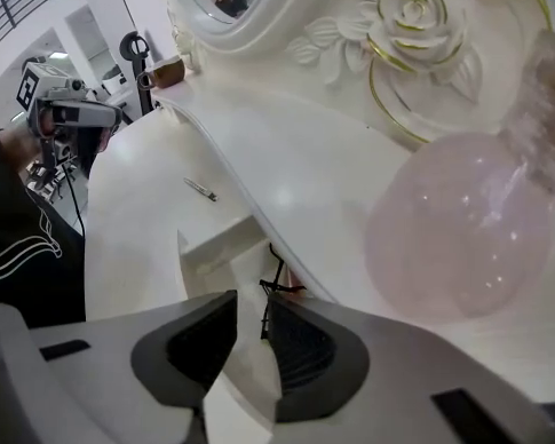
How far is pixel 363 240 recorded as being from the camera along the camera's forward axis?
0.309ft

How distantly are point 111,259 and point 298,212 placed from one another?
0.918 feet

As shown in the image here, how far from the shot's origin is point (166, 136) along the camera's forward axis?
0.346 meters

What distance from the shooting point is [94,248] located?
197 mm

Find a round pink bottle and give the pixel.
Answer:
[457,227]

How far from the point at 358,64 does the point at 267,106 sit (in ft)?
0.359

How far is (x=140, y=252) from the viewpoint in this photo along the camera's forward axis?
193mm

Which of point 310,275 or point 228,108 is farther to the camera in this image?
point 228,108

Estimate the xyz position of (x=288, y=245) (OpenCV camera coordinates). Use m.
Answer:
(0.006, 0.013, 0.096)

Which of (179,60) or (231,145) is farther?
(179,60)

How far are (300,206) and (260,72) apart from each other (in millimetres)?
220

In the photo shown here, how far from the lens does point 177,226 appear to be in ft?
0.698

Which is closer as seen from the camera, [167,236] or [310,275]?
[310,275]

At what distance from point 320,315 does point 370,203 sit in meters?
0.072

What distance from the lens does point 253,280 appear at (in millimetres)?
168

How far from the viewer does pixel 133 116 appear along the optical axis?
3.246 feet

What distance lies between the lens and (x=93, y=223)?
224mm

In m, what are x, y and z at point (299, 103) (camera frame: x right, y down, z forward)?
(0.029, -0.137, 0.177)
